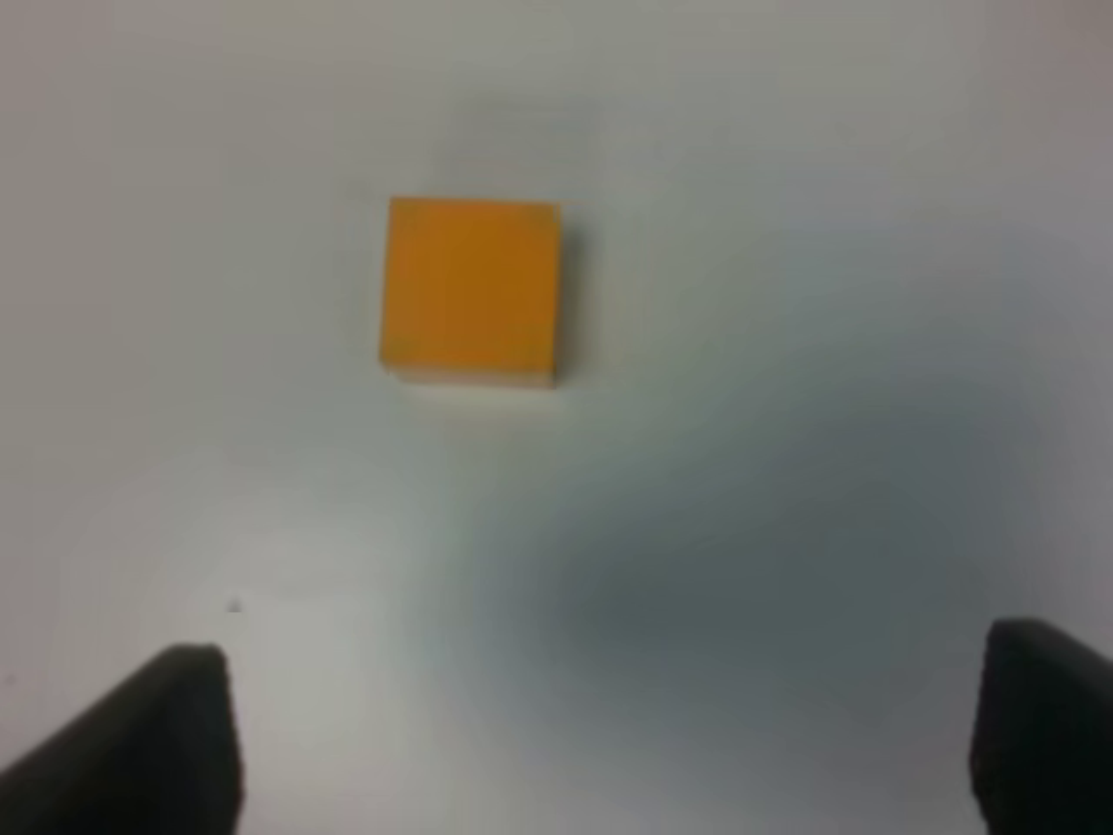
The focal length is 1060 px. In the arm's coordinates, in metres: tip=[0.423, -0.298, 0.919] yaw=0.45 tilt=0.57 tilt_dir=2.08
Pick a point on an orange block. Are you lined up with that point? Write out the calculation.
Orange block: at (473, 287)
Spot straight below the gripper: (571, 635)
Offset right in the image: about -0.023 m
Offset up in the image: about 0.082 m
Image right, in the arm's axes = (cos(yaw), sin(yaw)) = (cos(0.45), sin(0.45)) = (0.900, 0.435)
Image up, in the arm's axes = (-sin(yaw), cos(yaw)) = (-0.435, 0.900)
Move = offset right * image right + offset up * image up = -0.023 * (0.900, 0.435) + 0.082 * (-0.435, 0.900) = (-0.056, 0.064) m
Target = tip + move = (0.423, -0.298) + (-0.056, 0.064) = (0.367, -0.234) m
Distance to move = sqrt((-0.056)^2 + 0.064^2) = 0.085 m
Lined up (within 0.02 m)? 0.085 >= 0.02, so no
